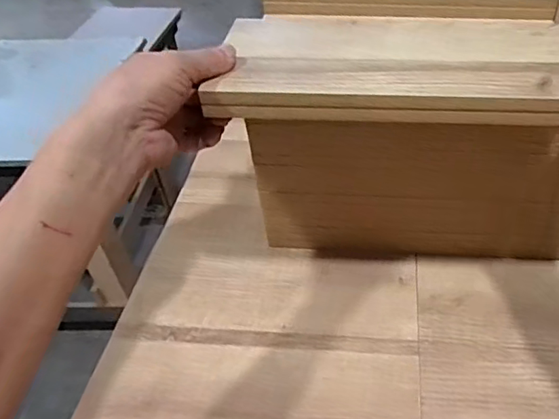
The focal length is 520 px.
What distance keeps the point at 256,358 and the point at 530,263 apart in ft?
1.02

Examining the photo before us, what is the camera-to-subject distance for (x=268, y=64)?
0.43 meters

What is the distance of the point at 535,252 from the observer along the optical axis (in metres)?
0.54

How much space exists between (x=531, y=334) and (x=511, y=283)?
0.217ft

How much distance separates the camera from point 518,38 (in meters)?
0.43

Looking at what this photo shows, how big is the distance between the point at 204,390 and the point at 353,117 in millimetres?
281

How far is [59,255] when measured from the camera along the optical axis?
338 millimetres

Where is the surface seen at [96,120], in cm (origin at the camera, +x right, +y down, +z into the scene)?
(-11.7, -5.8, 36.0)

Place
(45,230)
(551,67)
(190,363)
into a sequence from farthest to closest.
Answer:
1. (190,363)
2. (551,67)
3. (45,230)

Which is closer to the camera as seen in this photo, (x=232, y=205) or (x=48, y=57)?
(x=232, y=205)

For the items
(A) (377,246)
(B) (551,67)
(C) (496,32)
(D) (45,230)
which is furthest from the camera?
(A) (377,246)

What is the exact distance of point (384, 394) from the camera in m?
0.46

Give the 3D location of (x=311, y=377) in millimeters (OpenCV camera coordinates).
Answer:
(31, 155, 481)

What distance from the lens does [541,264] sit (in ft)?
1.76

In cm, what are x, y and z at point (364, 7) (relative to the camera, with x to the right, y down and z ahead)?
(8.9, -21.0, 53.3)

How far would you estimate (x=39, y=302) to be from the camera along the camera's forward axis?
1.086ft

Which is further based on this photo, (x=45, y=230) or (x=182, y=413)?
(x=182, y=413)

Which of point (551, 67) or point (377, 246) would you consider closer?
point (551, 67)

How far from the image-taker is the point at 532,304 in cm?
50.4

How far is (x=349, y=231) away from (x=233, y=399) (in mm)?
214

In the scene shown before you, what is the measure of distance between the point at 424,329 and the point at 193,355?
8.95 inches

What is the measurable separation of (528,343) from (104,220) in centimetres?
38.8

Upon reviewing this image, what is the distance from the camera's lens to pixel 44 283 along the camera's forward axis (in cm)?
33.2
